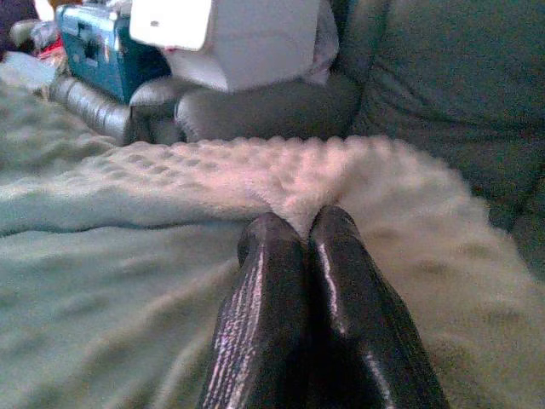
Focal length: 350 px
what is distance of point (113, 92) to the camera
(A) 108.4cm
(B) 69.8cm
(A)

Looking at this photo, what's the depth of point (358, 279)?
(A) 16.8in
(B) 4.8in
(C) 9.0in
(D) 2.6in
(D)

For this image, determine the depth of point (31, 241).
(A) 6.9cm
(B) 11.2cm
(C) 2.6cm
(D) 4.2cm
(B)

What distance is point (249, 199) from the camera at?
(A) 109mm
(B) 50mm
(A)

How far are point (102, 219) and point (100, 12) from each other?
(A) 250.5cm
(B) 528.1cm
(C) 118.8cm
(C)

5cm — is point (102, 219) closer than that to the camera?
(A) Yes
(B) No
(B)

